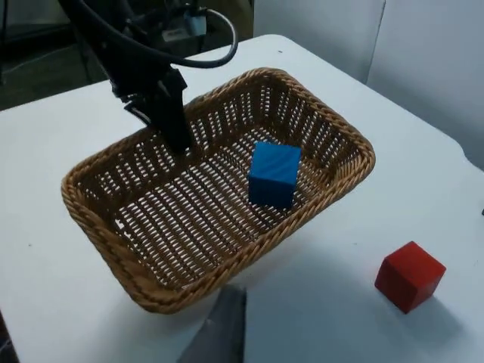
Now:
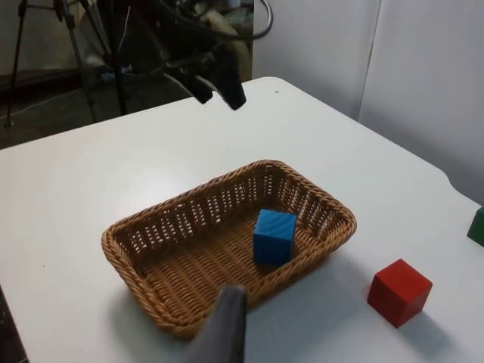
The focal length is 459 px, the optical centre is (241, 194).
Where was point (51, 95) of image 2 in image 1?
[44, 52]
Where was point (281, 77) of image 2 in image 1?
[285, 35]
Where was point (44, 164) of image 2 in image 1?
[29, 131]
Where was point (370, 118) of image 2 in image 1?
[379, 81]
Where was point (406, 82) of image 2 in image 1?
[421, 42]
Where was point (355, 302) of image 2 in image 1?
[361, 285]
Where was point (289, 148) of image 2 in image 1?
hidden
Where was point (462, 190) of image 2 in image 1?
[476, 161]
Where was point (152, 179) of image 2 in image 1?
hidden
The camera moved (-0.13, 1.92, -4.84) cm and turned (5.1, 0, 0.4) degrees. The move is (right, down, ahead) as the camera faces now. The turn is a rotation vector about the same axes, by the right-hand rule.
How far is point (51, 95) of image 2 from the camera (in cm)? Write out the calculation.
Match in image 1: (44, 52)
Lens distortion: small
Corrected for the turn = (44, 52) rotated by (-5.1, 0, -0.4) degrees = (48, 97)
Disparity in x = 48 - 51 = -3 px, too small to triangulate
Depth: about 249.2 cm
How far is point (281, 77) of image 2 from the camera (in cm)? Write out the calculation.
Match in image 1: (285, 35)
Lens distortion: small
Corrected for the turn = (285, 35) rotated by (-5.1, 0, -0.4) degrees = (283, 79)
Disparity in x = 283 - 281 = 2 px, too small to triangulate
Depth: about 121.8 cm
